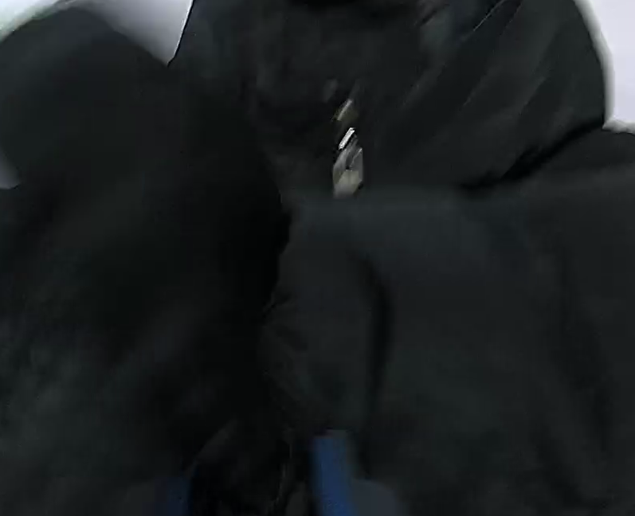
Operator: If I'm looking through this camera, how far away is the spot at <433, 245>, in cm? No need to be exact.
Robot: 17
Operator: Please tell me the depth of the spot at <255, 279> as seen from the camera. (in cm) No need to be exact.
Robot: 17
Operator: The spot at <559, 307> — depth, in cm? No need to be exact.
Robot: 16
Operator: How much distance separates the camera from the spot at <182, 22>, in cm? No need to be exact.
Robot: 42
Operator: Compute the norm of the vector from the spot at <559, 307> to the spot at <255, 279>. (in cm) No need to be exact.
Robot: 11
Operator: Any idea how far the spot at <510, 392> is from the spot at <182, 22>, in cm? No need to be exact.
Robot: 42
